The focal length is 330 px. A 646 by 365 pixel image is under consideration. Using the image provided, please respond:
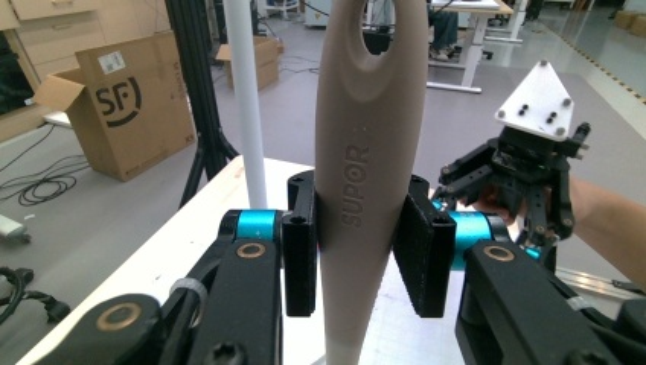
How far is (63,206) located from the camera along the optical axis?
155.2 cm

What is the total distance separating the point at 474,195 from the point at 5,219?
70.80 inches

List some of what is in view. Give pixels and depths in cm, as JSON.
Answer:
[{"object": "handle", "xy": [369, 152], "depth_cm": 8.2}]

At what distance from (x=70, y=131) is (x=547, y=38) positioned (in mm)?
5647

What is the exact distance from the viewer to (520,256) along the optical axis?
2.78 inches

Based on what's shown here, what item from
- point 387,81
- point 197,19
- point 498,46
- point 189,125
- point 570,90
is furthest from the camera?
point 498,46

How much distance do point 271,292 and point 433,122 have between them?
8.060ft

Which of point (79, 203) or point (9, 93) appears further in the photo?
point (9, 93)

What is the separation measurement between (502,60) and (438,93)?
58.99 inches

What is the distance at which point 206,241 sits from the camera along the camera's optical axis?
0.528 metres

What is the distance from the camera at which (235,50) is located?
0.257 m

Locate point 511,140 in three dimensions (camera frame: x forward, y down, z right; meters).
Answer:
(0.280, -0.036, 0.160)

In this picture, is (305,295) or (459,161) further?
(459,161)

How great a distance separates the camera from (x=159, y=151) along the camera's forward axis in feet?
6.071

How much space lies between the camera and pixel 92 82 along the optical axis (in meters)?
1.423

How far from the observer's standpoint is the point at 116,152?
64.18 inches

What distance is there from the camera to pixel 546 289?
0.199ft

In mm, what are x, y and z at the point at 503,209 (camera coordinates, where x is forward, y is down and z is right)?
(347, 28, 190)
